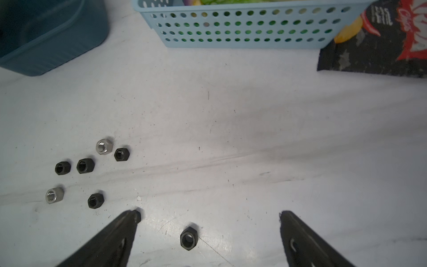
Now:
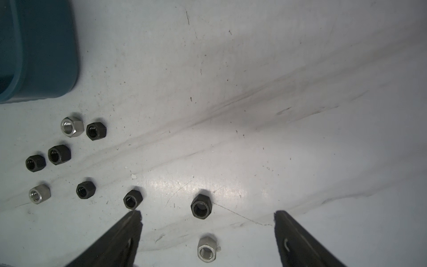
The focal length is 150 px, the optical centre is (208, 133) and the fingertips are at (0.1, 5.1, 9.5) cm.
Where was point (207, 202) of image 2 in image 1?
[194, 235]
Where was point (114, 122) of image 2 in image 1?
[137, 151]
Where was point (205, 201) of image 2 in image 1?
[193, 233]
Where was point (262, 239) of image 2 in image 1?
out of view
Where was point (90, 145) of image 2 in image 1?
[112, 164]
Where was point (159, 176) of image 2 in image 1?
[160, 203]
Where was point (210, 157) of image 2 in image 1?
[204, 196]
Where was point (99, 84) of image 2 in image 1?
[134, 121]
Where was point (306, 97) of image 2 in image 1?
[281, 167]
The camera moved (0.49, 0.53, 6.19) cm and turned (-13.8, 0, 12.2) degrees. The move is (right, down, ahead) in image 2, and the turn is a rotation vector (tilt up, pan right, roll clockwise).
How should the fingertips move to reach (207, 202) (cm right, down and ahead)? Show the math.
Same point in image 1: (194, 235)
Lens distortion: small, but non-square pixels can throw off triangulation
Estimated depth ≈ 18.1 cm
Right of the camera ≈ -0.1 cm
Down from the camera ≈ 7.8 cm
Offset = (right, down, depth) - fingertips = (-0.1, 7.8, 18.1) - (0.1, 5.1, 9.5) = (-0.2, 2.7, 8.6) cm
Between the fingers? no
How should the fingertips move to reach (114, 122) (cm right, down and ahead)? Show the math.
Same point in image 1: (137, 151)
Lens distortion: small
Without the rotation = (137, 151) rotated by (13.8, 0, -12.2) degrees = (139, 129)
Parallax in x = 139 - 114 = 25 px
Pixels from centre = 139 - 208 = -69 px
Depth = (focal length * move right - pixels from centre * move ahead) / parallax = (150 * 0.49 - (-69) * 6.19) / 25 = (73.5 - (-427.11)) / 25 = 500.61 / 25 = 20.0 cm
Right of the camera = (x - centre x) * depth / focal length = (114 - 208) * 20.0 / 150 = -12.5 cm
Down from the camera = (y - centre y) * depth / focal length = (122 - 133) * 20.0 / 150 = -1.5 cm
Offset = (right, down, depth) - fingertips = (-12.5, -1.5, 20.0) - (0.1, 5.1, 9.5) = (-12.6, -6.6, 10.5) cm
Between the fingers? no
